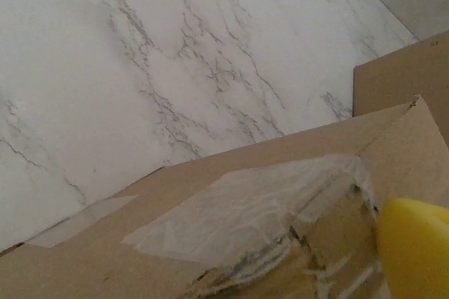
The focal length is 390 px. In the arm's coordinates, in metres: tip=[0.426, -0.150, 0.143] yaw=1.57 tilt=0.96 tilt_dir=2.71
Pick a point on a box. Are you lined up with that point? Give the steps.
Box: pixel (253, 257)
Going straight down, the gripper lands at: (46, 219)
Error right in the picture ≈ 0.005 m
Error up in the picture ≈ -0.008 m
Picture right, in the arm's axes = (cos(yaw), sin(yaw)) = (cos(1.57), sin(1.57)) = (0.001, 1.000)
Picture up, in the arm's axes = (-sin(yaw), cos(yaw)) = (-1.000, 0.001)
Move = error right * picture right + error up * picture up = 0.005 * (0.001, 1.000) + (-0.008) * (-1.000, 0.001) = (0.008, 0.005) m
Goal = tip + move = (0.426, -0.150) + (0.008, 0.005) = (0.434, -0.145) m
Length of the move = sqrt(0.008^2 + 0.005^2) = 0.009 m
Lined up (within 0.02 m)? 0.009 < 0.02, so yes
